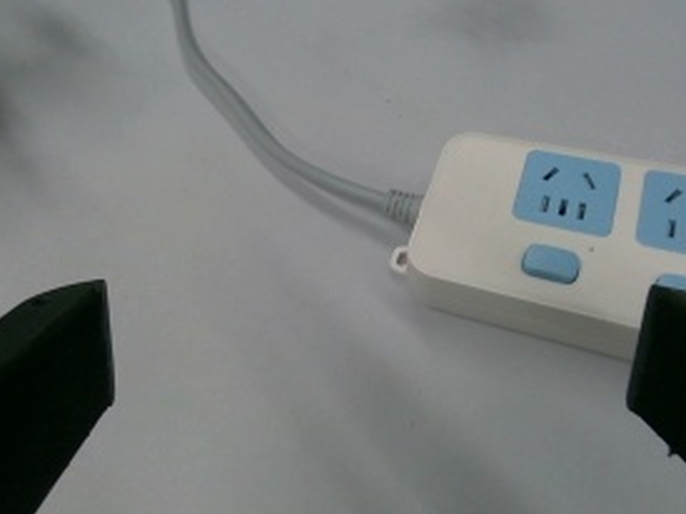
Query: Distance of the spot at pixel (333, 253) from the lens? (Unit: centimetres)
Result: 24.1 centimetres.
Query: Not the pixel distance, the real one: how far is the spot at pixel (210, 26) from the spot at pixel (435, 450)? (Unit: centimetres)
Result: Somewhere around 28.4 centimetres.
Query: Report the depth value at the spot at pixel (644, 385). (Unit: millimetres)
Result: It's roughly 94 millimetres from the lens.
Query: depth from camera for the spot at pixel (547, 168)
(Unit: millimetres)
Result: I'd say 212 millimetres.
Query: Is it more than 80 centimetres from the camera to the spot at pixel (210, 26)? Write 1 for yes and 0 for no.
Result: 0
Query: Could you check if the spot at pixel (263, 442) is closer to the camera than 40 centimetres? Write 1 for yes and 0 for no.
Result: 1
